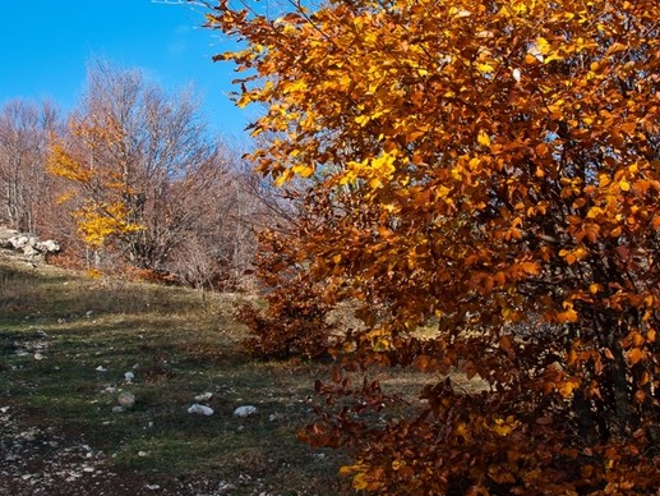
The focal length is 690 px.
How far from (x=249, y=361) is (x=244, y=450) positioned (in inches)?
164

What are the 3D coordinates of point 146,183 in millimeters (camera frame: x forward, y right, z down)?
(23140, -6132, -2173)

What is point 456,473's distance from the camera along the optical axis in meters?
3.78

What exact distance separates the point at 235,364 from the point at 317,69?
7.25 meters

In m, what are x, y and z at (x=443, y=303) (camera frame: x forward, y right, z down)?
(3.28, 0.54, 0.26)

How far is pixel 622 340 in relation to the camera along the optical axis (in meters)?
3.28

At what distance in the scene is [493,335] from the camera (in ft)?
11.2

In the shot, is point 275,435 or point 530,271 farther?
point 275,435

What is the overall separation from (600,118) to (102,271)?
17.4 metres

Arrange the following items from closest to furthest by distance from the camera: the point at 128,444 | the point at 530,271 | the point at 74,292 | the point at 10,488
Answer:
1. the point at 530,271
2. the point at 10,488
3. the point at 128,444
4. the point at 74,292

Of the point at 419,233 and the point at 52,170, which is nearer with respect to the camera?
the point at 419,233

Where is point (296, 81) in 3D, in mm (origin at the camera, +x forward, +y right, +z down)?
(3434, -166, -837)

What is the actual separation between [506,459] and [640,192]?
1814 mm

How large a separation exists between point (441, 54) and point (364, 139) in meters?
0.77

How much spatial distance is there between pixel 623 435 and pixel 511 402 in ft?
2.33

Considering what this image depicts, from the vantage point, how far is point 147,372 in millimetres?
8741

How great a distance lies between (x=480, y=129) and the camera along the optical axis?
2966mm

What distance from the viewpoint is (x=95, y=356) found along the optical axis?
9.63 metres

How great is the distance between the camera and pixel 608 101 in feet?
9.55

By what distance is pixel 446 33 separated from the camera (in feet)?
10.1

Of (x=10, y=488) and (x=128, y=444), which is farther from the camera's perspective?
(x=128, y=444)

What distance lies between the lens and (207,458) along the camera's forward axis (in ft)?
19.6

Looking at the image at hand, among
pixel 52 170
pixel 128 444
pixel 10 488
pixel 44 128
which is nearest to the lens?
pixel 10 488
